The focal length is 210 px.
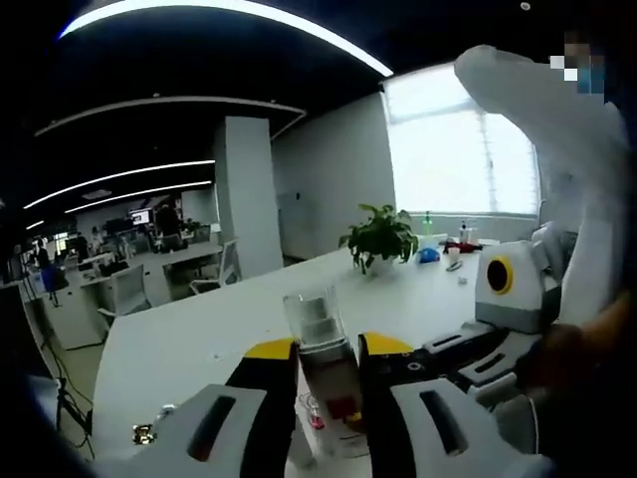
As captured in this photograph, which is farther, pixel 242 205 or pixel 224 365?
pixel 242 205

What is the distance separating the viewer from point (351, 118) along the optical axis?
8.602 feet

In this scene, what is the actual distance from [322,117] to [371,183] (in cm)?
142.6

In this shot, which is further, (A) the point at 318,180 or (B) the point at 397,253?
(A) the point at 318,180

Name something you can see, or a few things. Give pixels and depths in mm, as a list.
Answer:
- potted plant (380, 237): 952 mm
- slim bottle (320, 349): 103 mm
- white table (199, 339): 584 mm

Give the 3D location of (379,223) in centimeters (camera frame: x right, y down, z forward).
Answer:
(27.2, -7.4, 97.6)

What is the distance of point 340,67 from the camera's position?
204.2cm

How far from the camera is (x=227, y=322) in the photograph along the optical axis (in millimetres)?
710

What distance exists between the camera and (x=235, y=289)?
3.418 ft

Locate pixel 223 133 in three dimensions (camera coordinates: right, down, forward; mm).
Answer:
(-1462, -1553, 2592)

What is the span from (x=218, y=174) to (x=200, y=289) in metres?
1.981

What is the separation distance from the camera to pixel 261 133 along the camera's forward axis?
2.877 metres

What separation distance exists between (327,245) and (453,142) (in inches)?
93.25

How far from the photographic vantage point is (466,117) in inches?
62.33

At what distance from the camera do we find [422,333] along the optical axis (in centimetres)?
53.3

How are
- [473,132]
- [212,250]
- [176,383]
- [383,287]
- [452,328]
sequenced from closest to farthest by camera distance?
1. [176,383]
2. [452,328]
3. [383,287]
4. [473,132]
5. [212,250]

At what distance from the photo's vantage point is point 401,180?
2.380 m

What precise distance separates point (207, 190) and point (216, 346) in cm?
531.5
